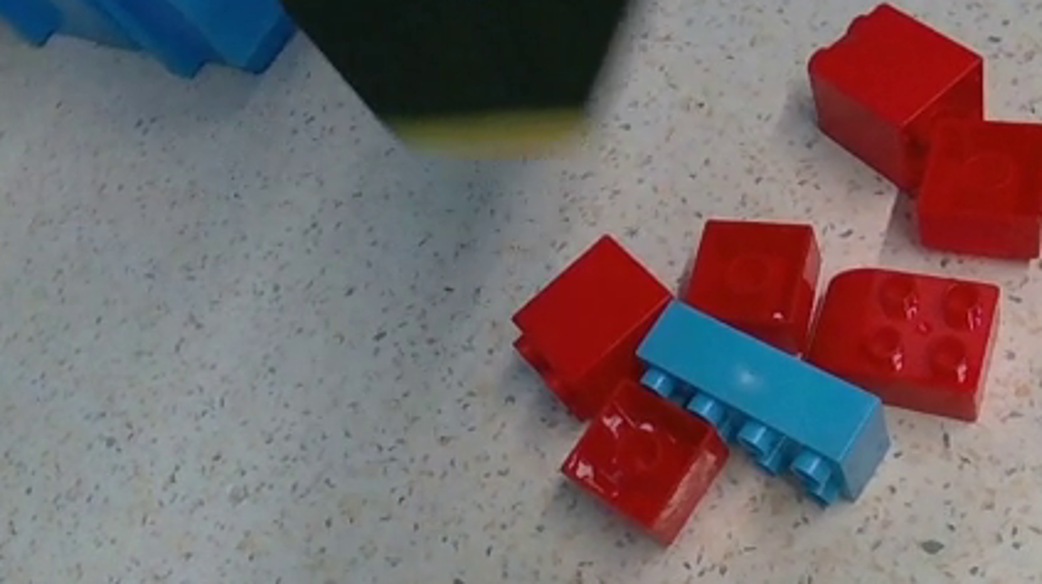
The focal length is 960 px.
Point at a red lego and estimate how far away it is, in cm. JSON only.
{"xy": [585, 328], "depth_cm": 27.2}
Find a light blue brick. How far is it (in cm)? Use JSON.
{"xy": [809, 427], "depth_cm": 23.4}
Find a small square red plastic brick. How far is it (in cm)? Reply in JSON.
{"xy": [752, 274], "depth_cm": 27.1}
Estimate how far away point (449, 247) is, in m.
0.347
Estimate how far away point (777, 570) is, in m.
0.251
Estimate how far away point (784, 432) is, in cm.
23.6
